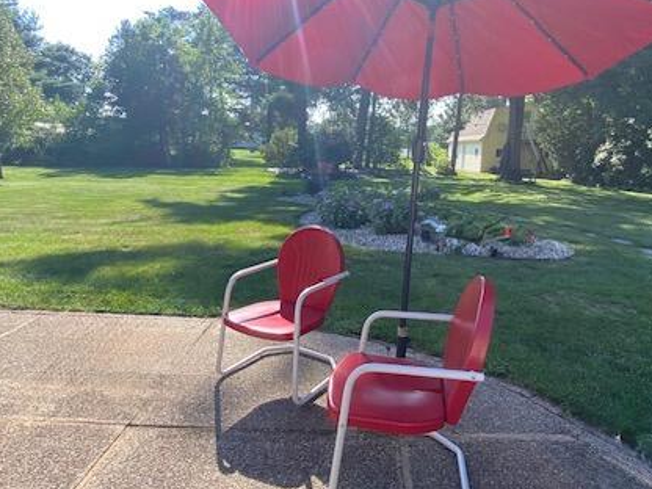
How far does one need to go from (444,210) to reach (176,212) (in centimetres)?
608

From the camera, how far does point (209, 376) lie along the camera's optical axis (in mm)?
3560

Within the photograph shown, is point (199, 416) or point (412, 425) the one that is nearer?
point (412, 425)

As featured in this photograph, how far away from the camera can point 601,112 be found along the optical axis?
20.7m

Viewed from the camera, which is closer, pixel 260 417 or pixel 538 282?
pixel 260 417

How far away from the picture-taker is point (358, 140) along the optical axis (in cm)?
2706

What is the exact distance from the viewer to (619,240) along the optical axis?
9.55 meters

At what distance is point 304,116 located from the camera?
25.5 metres

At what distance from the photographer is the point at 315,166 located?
19.1m

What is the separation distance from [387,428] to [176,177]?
850 inches

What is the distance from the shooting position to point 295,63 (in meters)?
3.58

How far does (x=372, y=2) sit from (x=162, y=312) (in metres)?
3.30

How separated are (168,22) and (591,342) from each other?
31133 mm

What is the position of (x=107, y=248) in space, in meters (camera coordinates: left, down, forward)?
(3.15, 0.04, 7.55)

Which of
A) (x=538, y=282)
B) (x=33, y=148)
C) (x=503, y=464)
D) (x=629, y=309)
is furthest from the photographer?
(x=33, y=148)

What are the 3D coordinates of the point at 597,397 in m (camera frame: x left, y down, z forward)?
(-1.81, 1.01, 3.28)

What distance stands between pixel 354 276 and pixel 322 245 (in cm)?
280

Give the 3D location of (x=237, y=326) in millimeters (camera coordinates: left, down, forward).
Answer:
(561, 522, 3319)

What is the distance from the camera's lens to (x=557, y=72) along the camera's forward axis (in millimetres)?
3130

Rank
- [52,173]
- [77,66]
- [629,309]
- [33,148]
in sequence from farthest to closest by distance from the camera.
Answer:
1. [77,66]
2. [33,148]
3. [52,173]
4. [629,309]

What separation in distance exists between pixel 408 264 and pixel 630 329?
2879 mm

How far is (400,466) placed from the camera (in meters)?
2.64

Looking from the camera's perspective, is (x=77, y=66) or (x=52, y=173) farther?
(x=77, y=66)
